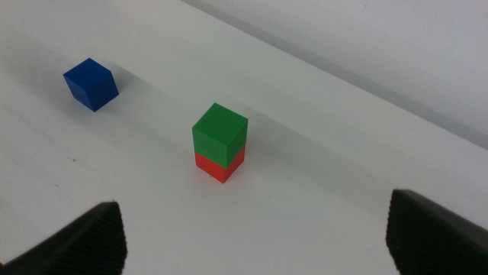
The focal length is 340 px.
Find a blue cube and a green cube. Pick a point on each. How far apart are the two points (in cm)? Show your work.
Blue cube: pixel (88, 79), depth ≈ 51.0 cm
Green cube: pixel (219, 130), depth ≈ 42.2 cm
Offset across the image ≈ 21.2 cm
Depth offset = 51.0 - 42.2 = 8.8 cm
Distance = √(offset across the image² + depth offset²) = √(21.2² + 8.8²) = 23.0 cm
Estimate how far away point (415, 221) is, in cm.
10.8
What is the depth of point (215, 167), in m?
0.465
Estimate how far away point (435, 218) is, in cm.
10.2
